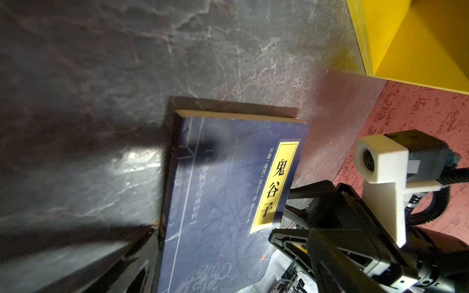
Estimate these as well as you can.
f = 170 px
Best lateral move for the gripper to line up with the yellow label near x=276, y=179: right.
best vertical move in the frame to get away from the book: down
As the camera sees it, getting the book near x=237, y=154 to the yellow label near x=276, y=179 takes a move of 3.6 centimeters right, 2.3 centimeters down and 4.5 centimeters forward.
